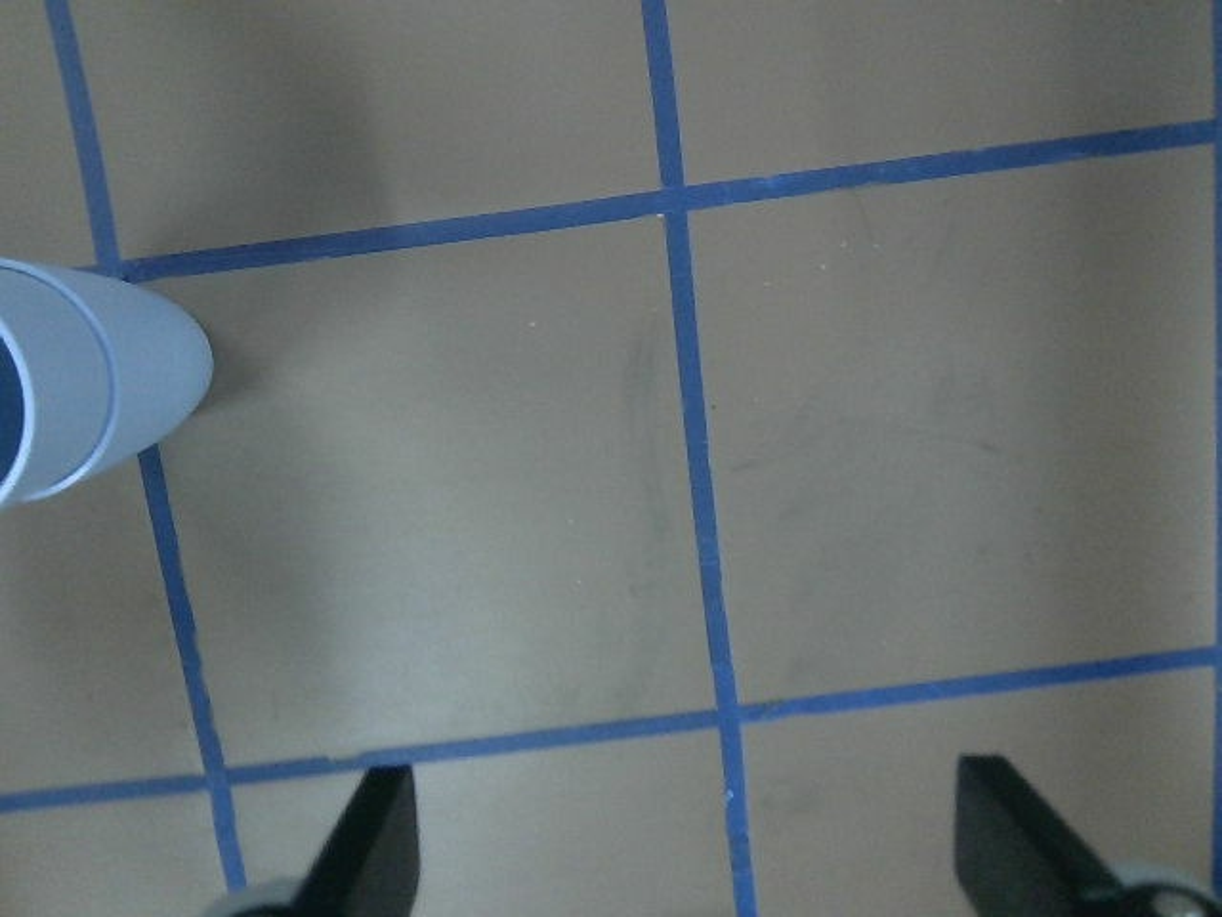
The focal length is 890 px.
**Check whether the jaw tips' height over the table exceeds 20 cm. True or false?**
true

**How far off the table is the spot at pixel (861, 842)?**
approximately 0.0 cm

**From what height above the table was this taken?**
approximately 38.9 cm

